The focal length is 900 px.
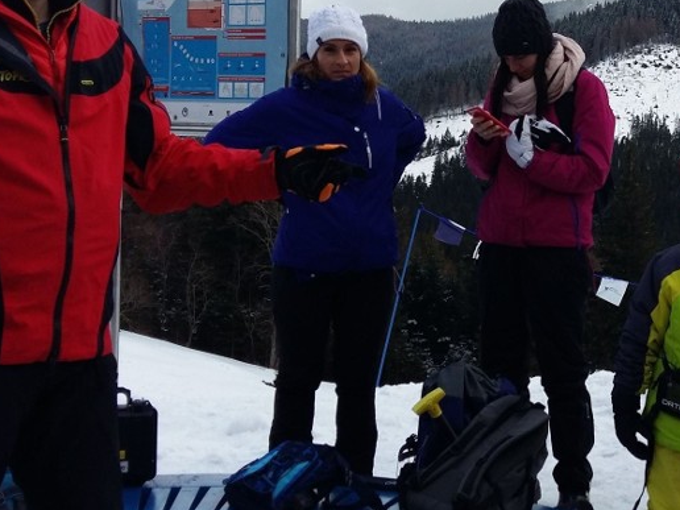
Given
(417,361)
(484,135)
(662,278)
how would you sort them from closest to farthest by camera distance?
(662,278) → (484,135) → (417,361)

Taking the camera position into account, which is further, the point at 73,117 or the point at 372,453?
the point at 372,453

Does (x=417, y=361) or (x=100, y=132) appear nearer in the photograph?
(x=100, y=132)

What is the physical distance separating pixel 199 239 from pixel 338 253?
30.5m

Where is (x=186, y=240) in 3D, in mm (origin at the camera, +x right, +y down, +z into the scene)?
(-5877, -565, 34607)

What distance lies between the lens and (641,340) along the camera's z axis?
2905 mm

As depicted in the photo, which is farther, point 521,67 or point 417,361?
point 417,361

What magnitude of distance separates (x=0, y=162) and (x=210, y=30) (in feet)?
8.52

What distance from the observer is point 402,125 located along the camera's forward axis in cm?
365

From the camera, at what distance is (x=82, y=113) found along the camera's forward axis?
207cm

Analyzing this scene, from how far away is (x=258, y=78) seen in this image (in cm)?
428

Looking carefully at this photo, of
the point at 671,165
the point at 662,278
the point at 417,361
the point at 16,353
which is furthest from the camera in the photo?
the point at 671,165

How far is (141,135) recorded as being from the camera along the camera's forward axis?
7.70 ft

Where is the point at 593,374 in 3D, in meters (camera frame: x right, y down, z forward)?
(2.07, 0.97, 7.37)

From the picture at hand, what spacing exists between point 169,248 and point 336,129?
3234cm

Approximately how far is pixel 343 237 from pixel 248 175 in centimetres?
100

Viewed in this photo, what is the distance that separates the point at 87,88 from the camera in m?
2.10

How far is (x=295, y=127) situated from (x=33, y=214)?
5.52 ft

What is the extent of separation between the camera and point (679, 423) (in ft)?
9.32

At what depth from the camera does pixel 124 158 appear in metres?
2.31

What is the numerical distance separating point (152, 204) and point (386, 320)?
1.39 metres

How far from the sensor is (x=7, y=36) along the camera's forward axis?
6.47 feet

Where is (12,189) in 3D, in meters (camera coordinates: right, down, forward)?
(-0.70, -0.14, 1.92)
